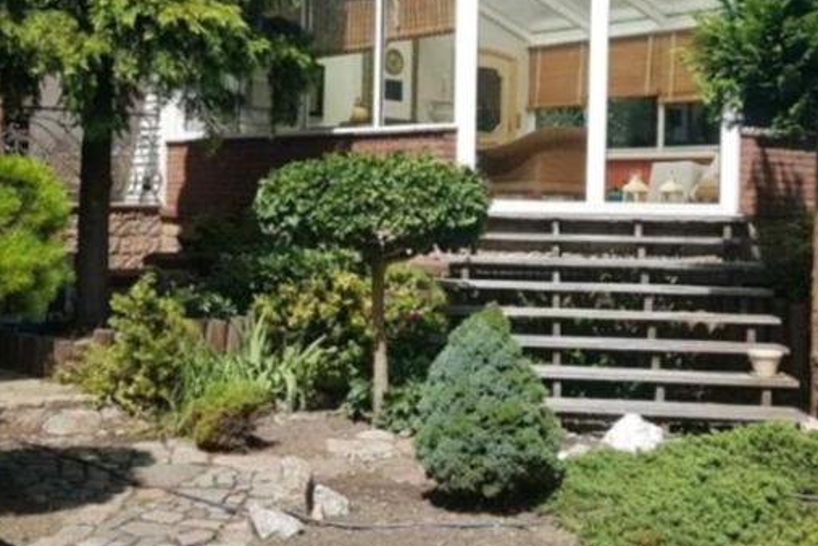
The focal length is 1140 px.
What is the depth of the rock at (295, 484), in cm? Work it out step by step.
Edges: (295, 457), (295, 511)
Physical size ~ 31.2 cm
Apparent size = 511 - 457 = 54 px
Depth = focal length * physical size / apparent size = 1140 * 31.2 / 54 = 658.7 cm
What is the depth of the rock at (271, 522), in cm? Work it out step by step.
Edges: (245, 512), (304, 529)
Physical size ~ 32.4 cm
Apparent size = sqrt((304 - 245)**2 + (529 - 512)**2) = 61 px
Depth = focal length * physical size / apparent size = 1140 * 32.4 / 61 = 605.5 cm
